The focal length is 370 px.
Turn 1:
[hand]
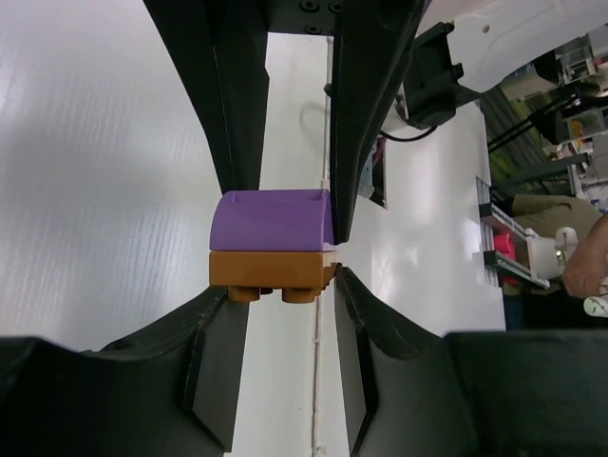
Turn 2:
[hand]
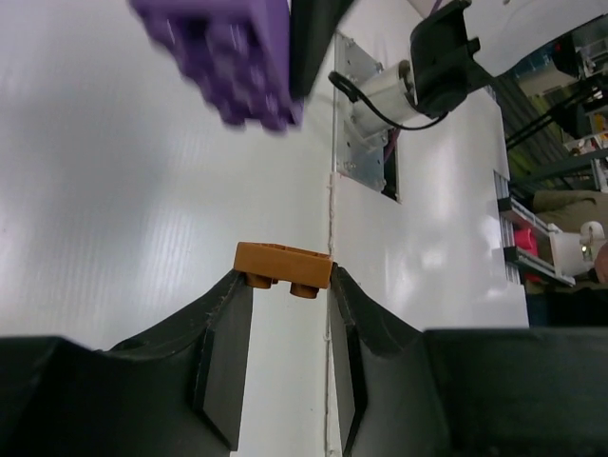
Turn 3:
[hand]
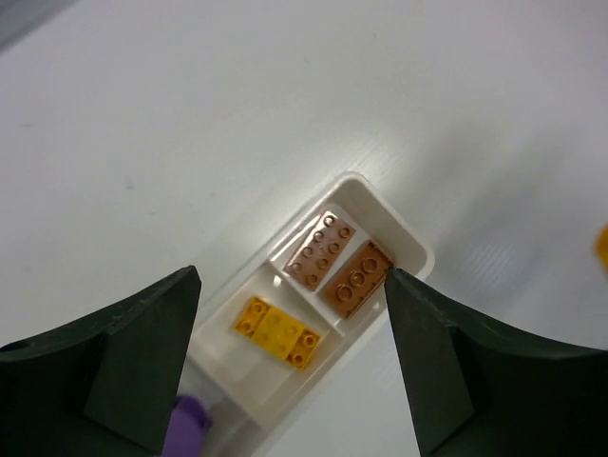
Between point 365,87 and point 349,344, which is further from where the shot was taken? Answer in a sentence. Checking point 349,344 against point 365,87, the farther from the camera turns out to be point 365,87.
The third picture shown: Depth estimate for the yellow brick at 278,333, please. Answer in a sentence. Measured from the camera, the yellow brick at 278,333 is 0.288 m away.
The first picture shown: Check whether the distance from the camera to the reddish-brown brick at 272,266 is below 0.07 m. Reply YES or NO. NO
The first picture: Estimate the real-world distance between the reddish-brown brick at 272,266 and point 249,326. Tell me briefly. Straight-line distance, the reddish-brown brick at 272,266 to point 249,326: 0.243 m.
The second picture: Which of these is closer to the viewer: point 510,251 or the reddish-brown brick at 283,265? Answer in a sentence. Between the reddish-brown brick at 283,265 and point 510,251, the nearer to the camera turns out to be the reddish-brown brick at 283,265.
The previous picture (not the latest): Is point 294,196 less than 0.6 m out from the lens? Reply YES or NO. YES
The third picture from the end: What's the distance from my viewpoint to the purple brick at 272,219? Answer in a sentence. The estimated depth of the purple brick at 272,219 from the camera is 0.102 m.
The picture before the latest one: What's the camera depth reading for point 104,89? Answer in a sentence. The depth of point 104,89 is 0.262 m.
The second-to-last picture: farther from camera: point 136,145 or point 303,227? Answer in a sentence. Measured from the camera, the farther of point 136,145 and point 303,227 is point 303,227.
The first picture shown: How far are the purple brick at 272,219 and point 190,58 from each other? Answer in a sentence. As the crow flies, the purple brick at 272,219 to point 190,58 is 0.048 m.
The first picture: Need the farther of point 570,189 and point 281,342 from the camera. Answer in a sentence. Looking at point 570,189 and point 281,342, the one further back is point 570,189.
